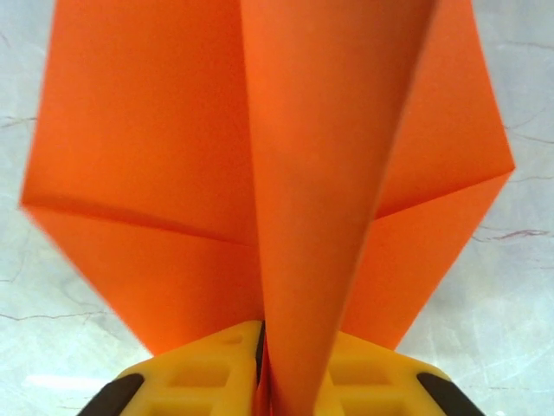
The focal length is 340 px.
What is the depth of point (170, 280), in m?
0.087
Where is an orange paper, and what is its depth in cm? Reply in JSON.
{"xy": [228, 104], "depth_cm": 7.6}
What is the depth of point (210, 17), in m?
0.071
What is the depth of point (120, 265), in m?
0.086
